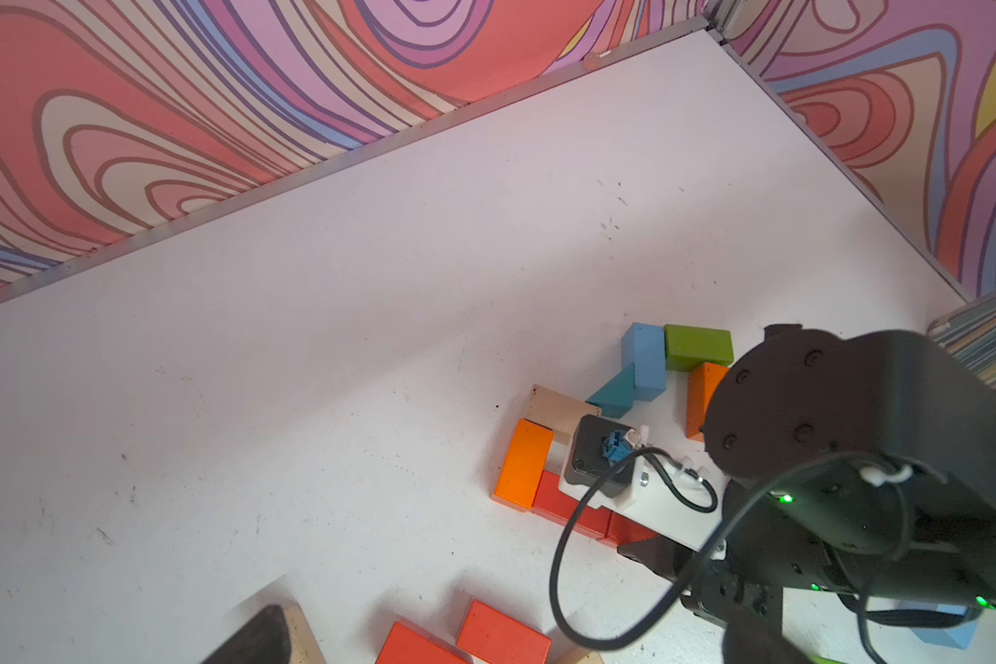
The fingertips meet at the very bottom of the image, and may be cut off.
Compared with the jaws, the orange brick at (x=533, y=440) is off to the right.
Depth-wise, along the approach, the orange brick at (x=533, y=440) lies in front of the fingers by 21.9 cm.
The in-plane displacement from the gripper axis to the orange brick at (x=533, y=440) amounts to 2.7 cm to the right and 10.1 cm down.
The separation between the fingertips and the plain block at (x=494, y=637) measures 22.3 cm.
